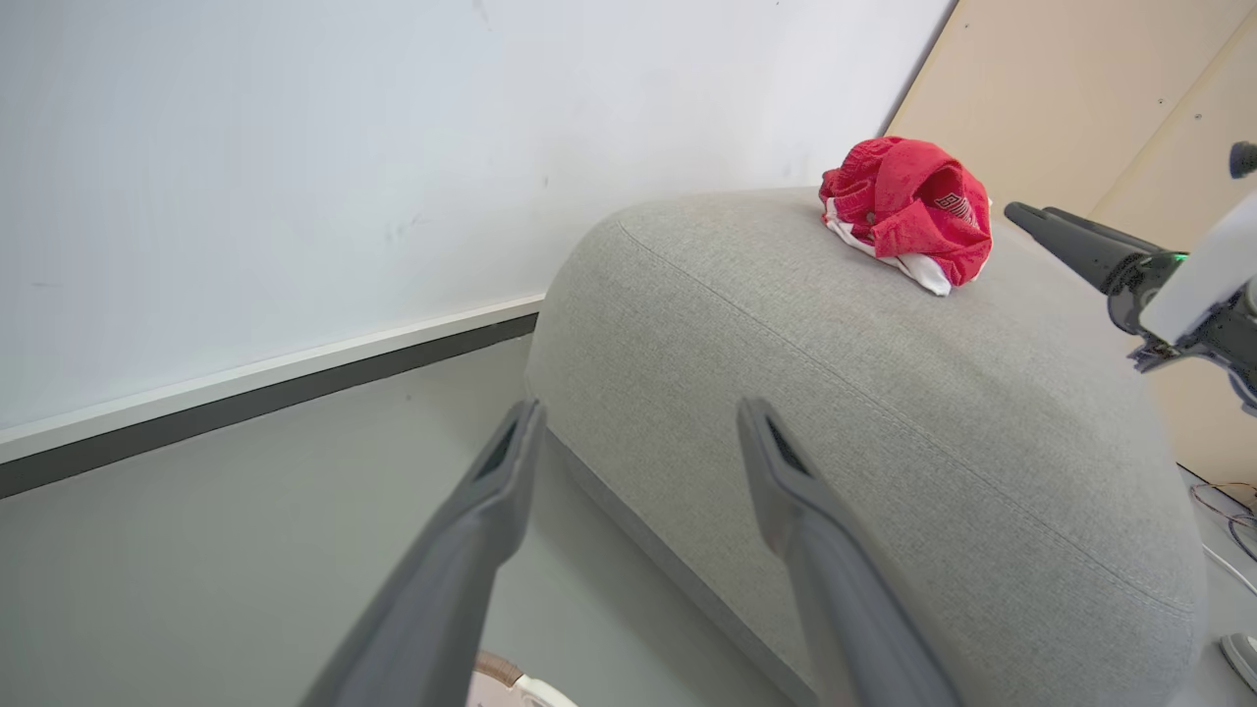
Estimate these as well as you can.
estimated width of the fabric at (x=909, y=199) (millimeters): 100
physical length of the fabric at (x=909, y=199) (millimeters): 158
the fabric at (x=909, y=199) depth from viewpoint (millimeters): 397
